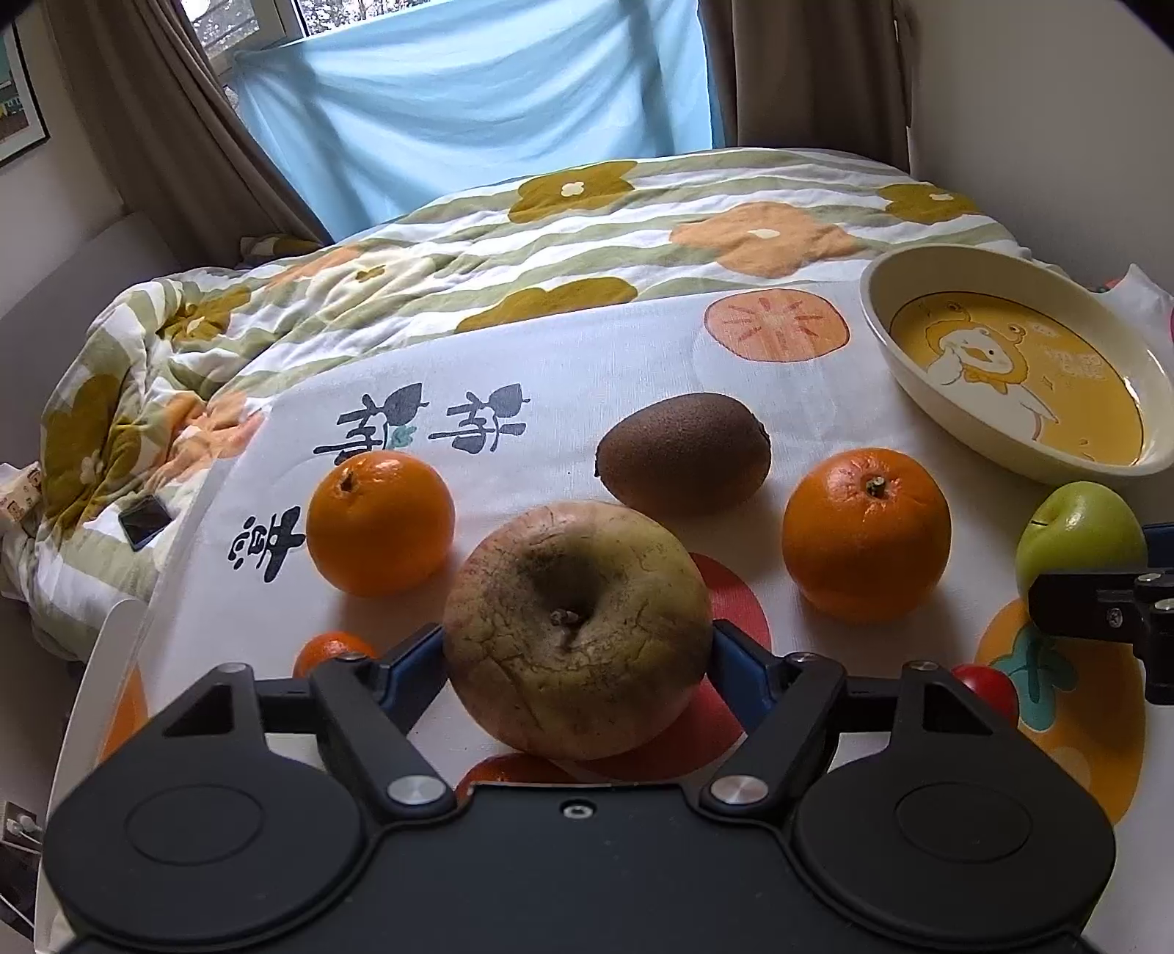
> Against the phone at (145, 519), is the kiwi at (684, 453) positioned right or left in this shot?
Right.
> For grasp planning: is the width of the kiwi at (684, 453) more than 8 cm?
No.
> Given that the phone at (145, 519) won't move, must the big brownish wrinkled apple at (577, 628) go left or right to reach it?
Left.
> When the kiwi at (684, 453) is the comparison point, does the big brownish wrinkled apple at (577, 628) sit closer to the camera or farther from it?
Closer.
